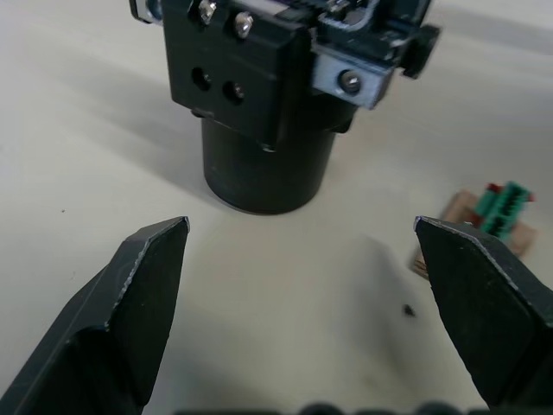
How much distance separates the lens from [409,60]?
84 mm

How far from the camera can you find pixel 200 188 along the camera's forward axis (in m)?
0.13

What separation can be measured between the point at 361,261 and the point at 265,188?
41 mm

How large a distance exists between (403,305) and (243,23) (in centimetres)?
8.9

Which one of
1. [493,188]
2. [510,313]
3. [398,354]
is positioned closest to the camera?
[510,313]

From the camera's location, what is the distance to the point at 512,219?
113 mm

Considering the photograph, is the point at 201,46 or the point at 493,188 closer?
the point at 201,46

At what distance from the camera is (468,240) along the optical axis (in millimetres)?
75

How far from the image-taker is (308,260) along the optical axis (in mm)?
114

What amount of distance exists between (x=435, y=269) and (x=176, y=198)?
8.9 cm

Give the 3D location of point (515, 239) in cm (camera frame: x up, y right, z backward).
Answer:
(-1.2, 8.4, -11.8)

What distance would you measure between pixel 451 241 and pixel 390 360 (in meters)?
0.04

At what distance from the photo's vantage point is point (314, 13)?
7.4cm

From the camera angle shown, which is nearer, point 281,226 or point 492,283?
point 492,283

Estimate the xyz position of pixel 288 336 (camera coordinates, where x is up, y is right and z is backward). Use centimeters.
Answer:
(-3.6, 0.4, -9.4)

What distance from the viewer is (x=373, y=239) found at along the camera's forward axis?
12.1 cm

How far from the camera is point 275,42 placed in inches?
2.63

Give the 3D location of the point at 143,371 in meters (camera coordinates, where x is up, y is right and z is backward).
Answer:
(-0.033, -0.027, -0.068)

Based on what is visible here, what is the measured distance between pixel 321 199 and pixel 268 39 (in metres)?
0.07

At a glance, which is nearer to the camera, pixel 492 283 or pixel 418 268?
pixel 492 283

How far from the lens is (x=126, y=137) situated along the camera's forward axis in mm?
143

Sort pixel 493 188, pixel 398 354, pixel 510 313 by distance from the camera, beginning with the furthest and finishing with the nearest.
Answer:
pixel 493 188 → pixel 398 354 → pixel 510 313

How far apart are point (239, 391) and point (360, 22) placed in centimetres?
8.8
